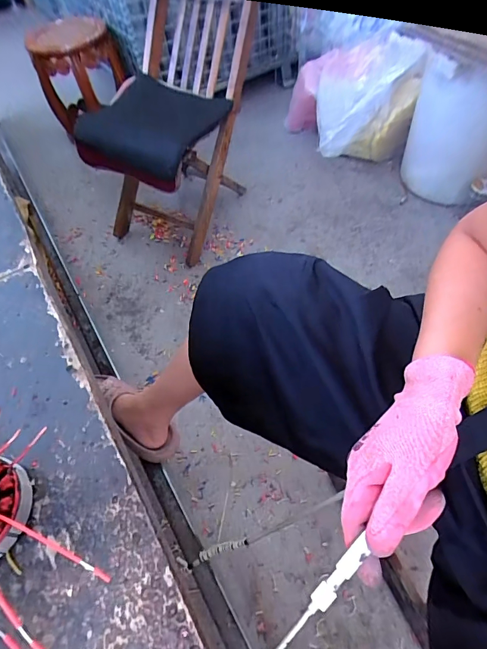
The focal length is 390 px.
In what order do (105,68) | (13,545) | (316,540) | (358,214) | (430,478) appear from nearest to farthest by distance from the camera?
(430,478) → (13,545) → (316,540) → (358,214) → (105,68)

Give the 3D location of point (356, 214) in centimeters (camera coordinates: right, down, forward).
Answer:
(37.6, -36.6, 128.5)

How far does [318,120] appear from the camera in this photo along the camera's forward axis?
1.325 metres

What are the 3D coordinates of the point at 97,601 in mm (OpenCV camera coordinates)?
(-112, 212, 295)

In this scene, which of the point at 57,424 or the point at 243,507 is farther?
the point at 243,507

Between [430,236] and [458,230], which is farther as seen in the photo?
[430,236]

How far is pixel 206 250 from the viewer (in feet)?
4.012

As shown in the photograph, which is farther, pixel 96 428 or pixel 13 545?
pixel 96 428

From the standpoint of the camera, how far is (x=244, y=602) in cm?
74.0

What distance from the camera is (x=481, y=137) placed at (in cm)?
111.9

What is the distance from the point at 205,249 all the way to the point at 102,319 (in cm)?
38.3

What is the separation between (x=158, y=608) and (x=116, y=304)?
3.173ft

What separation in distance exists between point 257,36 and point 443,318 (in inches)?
56.75

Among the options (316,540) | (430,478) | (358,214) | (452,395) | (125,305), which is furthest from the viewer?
(358,214)

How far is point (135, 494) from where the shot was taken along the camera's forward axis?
0.336 metres

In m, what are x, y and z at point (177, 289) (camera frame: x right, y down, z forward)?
(-0.198, -0.106, 1.151)

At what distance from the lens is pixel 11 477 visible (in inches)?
12.77

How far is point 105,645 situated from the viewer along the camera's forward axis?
27.9 cm

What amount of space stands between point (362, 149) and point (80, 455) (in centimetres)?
137.0

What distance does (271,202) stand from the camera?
1.325 metres

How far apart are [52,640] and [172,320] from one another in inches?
33.80

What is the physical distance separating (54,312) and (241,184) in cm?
99.7

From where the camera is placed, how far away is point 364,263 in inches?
46.73
